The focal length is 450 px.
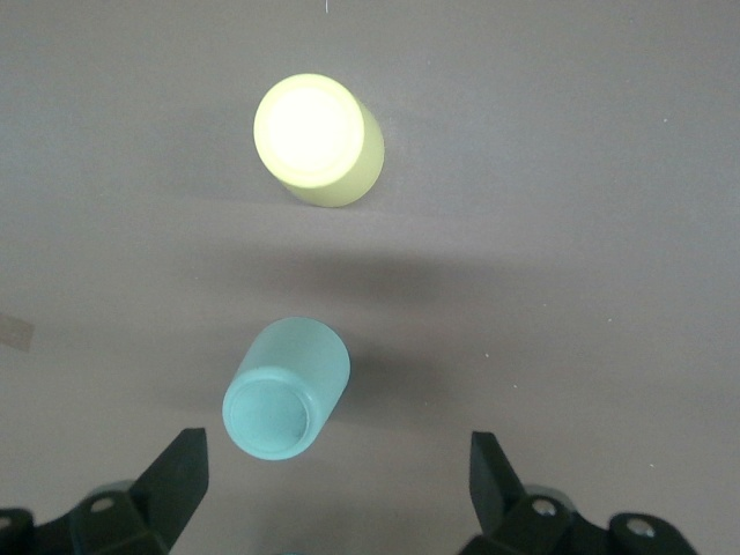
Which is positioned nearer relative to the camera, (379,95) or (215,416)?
(379,95)

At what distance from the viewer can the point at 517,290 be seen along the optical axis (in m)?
0.32

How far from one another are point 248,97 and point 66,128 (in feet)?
0.42

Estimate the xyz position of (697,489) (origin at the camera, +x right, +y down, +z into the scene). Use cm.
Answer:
(24.7, 16.0, 33.7)

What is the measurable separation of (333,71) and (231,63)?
0.07 meters

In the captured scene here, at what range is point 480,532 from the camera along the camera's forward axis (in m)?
0.35

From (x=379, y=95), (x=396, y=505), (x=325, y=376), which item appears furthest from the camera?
(x=396, y=505)

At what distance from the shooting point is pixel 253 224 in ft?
1.03

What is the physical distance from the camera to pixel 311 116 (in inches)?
8.82

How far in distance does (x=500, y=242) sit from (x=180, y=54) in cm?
25.2

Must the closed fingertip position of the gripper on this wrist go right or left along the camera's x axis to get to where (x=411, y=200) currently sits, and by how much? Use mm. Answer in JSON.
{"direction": "right", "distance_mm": 37}

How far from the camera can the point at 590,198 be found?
1.006 ft

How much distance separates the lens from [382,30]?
0.964ft

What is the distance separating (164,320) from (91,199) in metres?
0.10

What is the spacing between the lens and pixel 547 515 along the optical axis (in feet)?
0.33

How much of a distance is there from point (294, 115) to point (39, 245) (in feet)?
0.76

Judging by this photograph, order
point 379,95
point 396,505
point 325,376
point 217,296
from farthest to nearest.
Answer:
point 396,505 → point 217,296 → point 379,95 → point 325,376

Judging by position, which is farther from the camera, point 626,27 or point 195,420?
point 195,420

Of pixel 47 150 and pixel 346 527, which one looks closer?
pixel 47 150

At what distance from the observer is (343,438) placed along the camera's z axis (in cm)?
33.8

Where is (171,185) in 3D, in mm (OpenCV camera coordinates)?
(-141, -66, 312)

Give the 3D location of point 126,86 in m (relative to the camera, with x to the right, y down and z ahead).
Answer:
(-0.168, -0.132, 0.303)

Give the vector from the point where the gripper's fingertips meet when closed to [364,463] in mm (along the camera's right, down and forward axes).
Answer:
(5, 81, 177)

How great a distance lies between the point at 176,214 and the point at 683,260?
359 millimetres

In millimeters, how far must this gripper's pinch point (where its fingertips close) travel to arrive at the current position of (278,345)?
125

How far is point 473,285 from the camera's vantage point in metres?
0.32

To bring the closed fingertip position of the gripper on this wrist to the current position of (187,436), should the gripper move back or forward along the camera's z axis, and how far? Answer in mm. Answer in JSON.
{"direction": "back", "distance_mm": 23}
